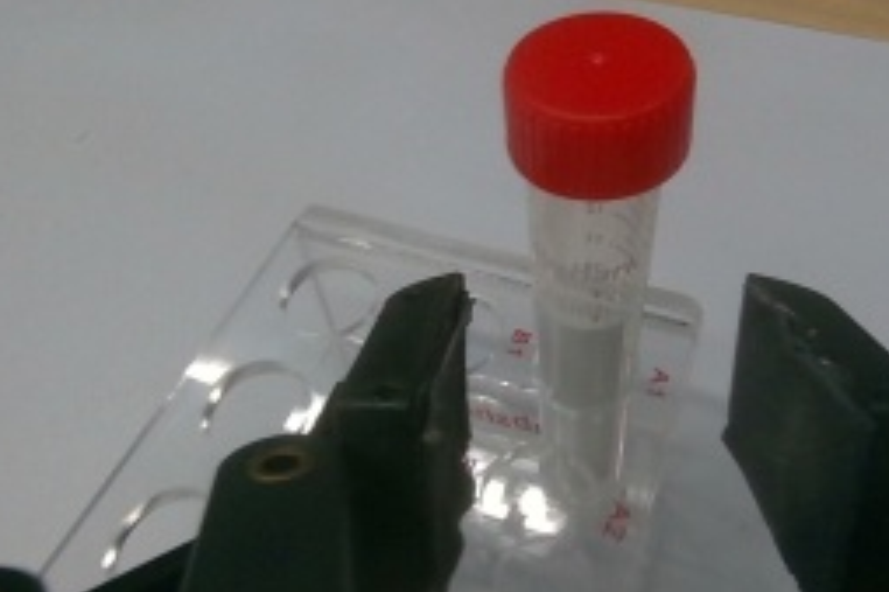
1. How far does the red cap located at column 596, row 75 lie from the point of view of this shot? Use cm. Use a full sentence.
Measured from the camera, the red cap located at column 596, row 75 is 7.9 cm away.
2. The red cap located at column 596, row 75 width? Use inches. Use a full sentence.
The span of the red cap located at column 596, row 75 from edge to edge is 0.8 in.
